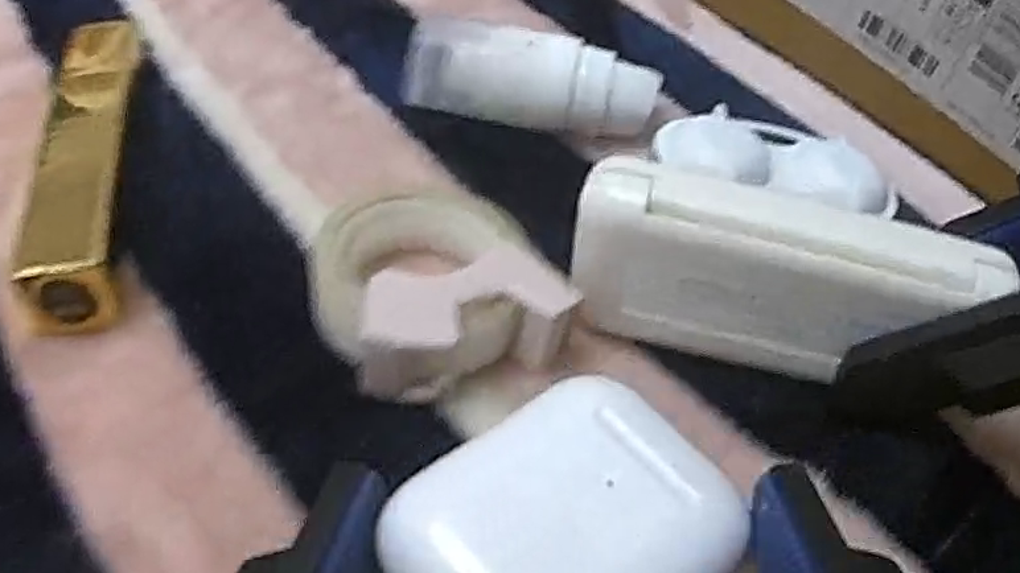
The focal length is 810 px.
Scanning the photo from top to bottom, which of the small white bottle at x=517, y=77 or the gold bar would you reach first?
the small white bottle
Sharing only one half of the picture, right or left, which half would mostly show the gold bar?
left
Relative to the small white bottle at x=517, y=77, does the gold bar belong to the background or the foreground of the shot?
the foreground
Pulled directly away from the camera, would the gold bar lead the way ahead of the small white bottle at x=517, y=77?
no
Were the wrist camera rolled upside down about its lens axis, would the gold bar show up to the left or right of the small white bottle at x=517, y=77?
right
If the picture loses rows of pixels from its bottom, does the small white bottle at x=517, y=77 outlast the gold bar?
yes
